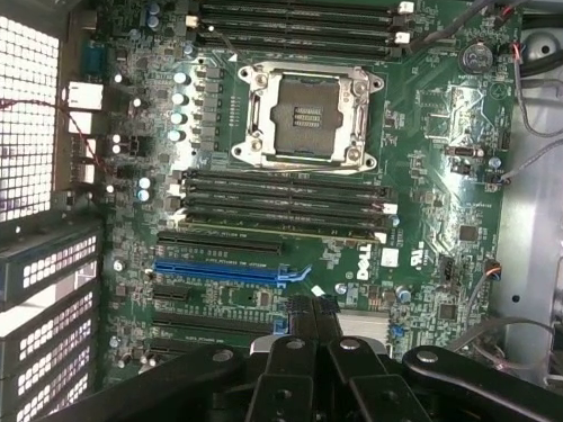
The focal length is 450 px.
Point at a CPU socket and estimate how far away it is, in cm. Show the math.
Pixel: (309, 108)
Opposite edges: (248, 114), (366, 121)
Span in the image = √((366 - 248)² + (121 - 114)²) = 118 px
Real span ≈ 8.4 cm
Depth = focal length · real span / span in the image = 450 · 8.4 / 118 = 32.0 cm
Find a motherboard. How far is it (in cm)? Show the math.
Pixel: (296, 153)
Opposite edges: (107, 180), (501, 199)
Span in the image = √((501 - 107)² + (199 - 180)²) = 394 px
Real span ≈ 28.6 cm
Depth = focal length · real span / span in the image = 450 · 28.6 / 394 = 32.7 cm
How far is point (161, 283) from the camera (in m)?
0.33
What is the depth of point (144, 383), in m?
0.09
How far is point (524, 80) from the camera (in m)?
0.32
